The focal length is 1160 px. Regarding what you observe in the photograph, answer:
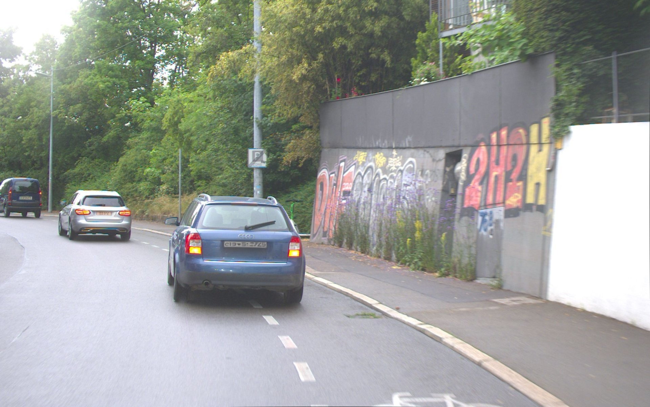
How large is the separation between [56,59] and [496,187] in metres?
56.4

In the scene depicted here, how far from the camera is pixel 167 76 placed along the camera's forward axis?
6148cm

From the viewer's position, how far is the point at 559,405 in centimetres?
804

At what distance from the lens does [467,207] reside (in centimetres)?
1943

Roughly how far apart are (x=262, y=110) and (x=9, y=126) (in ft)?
127

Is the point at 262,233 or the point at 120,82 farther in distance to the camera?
the point at 120,82

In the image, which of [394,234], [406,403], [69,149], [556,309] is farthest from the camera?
[69,149]

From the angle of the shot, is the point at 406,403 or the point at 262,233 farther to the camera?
the point at 262,233

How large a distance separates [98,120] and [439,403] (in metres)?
60.4

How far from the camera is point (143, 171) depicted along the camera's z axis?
53.0 meters

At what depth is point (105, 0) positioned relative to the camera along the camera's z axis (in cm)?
5916

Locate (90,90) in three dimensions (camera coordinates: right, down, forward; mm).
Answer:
(-12380, -5772, 61813)

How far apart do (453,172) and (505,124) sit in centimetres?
325

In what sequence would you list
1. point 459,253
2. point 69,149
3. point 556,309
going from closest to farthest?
point 556,309 < point 459,253 < point 69,149

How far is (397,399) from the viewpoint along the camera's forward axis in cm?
858

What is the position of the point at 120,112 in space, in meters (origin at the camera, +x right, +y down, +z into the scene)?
(-10.44, -4.44, 59.91)

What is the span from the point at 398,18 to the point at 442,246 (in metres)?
10.8

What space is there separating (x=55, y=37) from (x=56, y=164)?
8257mm

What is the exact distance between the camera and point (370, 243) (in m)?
25.9

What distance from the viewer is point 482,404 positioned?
27.2ft

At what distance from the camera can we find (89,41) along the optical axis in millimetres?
59915

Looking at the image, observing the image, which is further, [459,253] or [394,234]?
[394,234]

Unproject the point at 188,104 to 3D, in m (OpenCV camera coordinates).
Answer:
(-5.59, -3.90, 48.11)
